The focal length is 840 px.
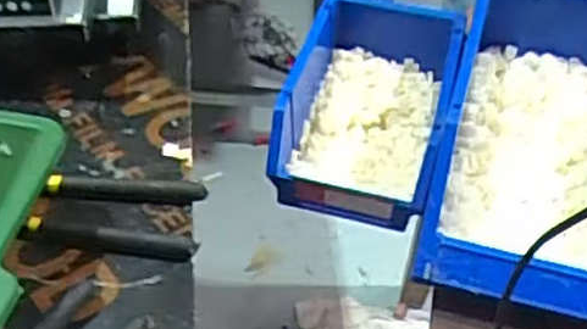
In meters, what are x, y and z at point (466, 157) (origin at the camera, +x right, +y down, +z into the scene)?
(0.169, -0.007, 0.809)

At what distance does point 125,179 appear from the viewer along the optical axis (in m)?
0.660

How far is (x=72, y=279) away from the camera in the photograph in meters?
0.590

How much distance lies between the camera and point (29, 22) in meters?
0.705

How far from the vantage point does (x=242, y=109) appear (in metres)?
1.634

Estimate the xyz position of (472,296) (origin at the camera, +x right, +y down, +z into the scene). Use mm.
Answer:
(156, 115, 715)

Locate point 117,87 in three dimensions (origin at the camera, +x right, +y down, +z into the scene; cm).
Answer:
(-15.1, -6.6, 74.3)

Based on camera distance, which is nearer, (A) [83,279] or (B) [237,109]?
(A) [83,279]

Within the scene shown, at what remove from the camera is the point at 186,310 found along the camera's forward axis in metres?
0.579

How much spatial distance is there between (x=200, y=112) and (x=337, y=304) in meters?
0.459

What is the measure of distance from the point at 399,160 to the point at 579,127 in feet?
0.611

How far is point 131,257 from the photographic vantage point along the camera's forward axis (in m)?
0.607

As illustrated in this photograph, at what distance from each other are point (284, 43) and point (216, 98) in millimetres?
420

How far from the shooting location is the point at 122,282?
1.956 ft

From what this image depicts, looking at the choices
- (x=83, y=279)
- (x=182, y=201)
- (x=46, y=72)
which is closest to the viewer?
(x=83, y=279)

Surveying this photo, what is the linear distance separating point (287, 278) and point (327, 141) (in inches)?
26.94

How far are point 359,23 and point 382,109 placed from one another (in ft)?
0.310

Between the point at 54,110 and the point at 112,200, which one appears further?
the point at 54,110

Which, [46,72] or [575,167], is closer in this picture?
[46,72]

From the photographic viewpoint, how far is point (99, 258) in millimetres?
604

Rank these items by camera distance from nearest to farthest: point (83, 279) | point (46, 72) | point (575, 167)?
point (83, 279), point (46, 72), point (575, 167)

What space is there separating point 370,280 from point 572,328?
795 mm

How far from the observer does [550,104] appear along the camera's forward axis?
2.833 feet
